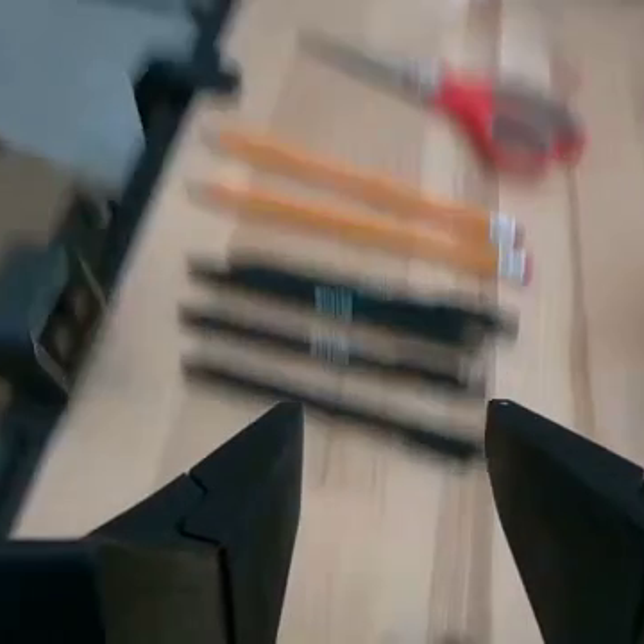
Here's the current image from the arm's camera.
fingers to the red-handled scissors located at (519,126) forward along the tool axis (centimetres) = 27.3
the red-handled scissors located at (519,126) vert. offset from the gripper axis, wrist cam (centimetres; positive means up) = 4.5
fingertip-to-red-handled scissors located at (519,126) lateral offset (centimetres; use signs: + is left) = -9.9
